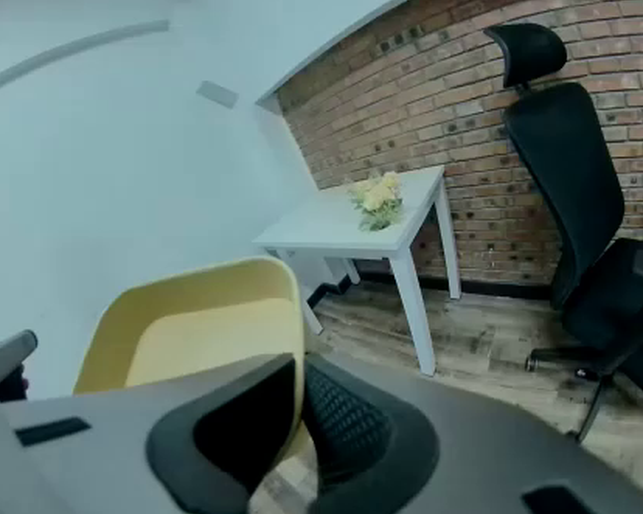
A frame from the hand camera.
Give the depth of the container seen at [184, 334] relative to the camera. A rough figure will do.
Roughly 16 cm

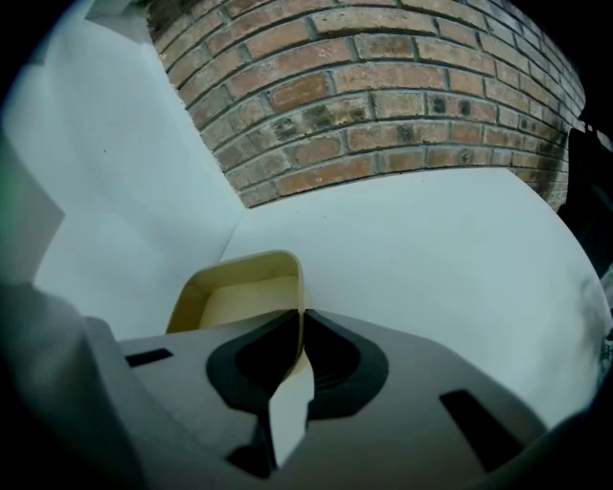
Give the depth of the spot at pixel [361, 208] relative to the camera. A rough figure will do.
Roughly 25 cm

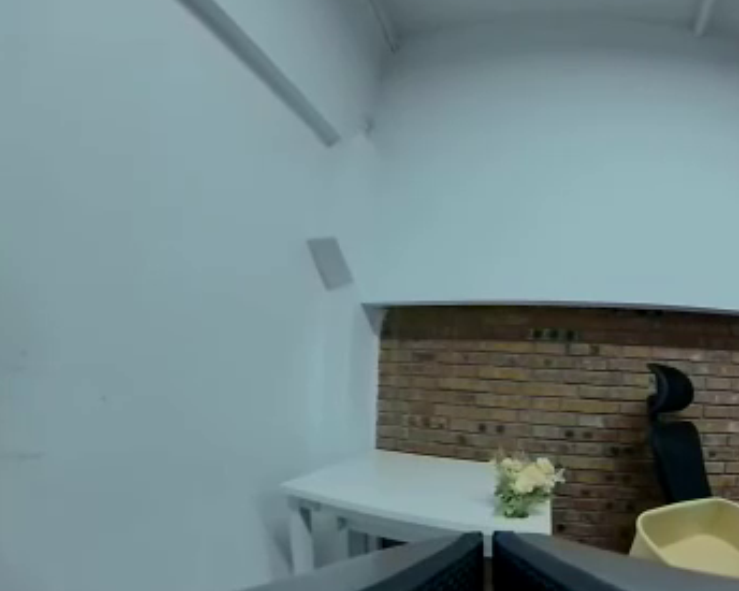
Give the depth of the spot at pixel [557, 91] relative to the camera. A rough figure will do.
Roughly 132 cm

